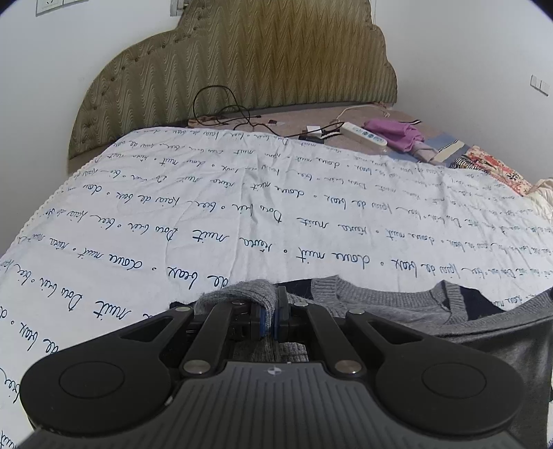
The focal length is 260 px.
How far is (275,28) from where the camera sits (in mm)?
753

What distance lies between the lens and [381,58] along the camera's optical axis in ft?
4.269

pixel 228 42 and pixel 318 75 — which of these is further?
pixel 318 75

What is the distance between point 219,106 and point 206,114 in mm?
56

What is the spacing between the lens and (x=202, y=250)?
11.56 inches

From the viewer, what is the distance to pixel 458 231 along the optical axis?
0.384m

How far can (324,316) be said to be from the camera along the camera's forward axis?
0.093m

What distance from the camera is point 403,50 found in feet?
4.822

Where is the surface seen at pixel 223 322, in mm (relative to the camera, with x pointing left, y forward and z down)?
(17, 85, 32)

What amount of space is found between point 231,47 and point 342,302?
0.858m

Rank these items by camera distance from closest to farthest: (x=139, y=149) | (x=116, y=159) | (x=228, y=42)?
(x=116, y=159) → (x=139, y=149) → (x=228, y=42)

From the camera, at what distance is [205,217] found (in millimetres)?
341

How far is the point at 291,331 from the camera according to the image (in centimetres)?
9.5

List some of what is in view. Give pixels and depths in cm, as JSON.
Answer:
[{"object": "grey knit sweater", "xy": [397, 304], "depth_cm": 25.5}, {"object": "olive padded headboard", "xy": [242, 69], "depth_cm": 78.7}, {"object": "white quilt", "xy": [242, 207], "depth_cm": 36.4}]

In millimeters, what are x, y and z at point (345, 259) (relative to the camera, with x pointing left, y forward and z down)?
(-88, 306, 34)

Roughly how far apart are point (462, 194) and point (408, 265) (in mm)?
364

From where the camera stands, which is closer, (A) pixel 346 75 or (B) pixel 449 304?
(B) pixel 449 304

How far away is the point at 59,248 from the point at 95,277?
92 mm
